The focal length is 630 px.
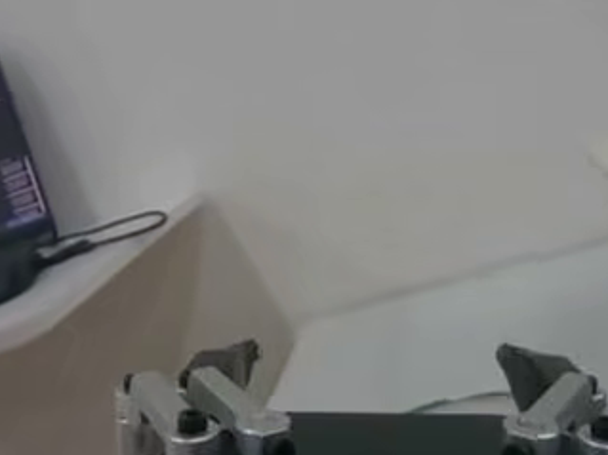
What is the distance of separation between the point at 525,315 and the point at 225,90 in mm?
409

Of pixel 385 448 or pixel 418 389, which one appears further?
pixel 418 389

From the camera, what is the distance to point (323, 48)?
686mm

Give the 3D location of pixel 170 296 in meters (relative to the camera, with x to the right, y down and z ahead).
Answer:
(-0.167, 0.086, 0.820)

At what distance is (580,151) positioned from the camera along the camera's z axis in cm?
65.8

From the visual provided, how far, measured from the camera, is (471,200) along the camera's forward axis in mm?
701

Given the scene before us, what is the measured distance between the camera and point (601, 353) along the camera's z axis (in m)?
0.502

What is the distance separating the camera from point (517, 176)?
68.1 cm

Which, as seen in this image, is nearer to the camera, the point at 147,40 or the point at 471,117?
the point at 471,117

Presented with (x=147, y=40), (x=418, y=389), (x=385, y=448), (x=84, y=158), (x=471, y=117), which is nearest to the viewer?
(x=385, y=448)

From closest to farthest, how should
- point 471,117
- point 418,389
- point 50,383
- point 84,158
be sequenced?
1. point 418,389
2. point 471,117
3. point 84,158
4. point 50,383

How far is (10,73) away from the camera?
77.3 centimetres

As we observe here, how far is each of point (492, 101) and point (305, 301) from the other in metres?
0.327

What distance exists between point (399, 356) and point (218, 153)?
0.317 meters

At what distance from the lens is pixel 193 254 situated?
0.795 meters

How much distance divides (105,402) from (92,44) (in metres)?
0.475

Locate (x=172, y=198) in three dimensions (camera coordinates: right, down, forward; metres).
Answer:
(-0.157, -0.035, 0.776)

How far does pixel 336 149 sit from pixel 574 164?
266mm

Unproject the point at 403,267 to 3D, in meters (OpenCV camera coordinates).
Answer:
(0.119, 0.047, 0.743)

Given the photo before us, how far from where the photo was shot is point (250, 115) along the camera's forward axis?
0.727 metres

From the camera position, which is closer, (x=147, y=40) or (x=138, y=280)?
(x=147, y=40)

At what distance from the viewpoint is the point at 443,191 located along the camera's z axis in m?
0.704

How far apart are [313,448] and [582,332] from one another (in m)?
0.453
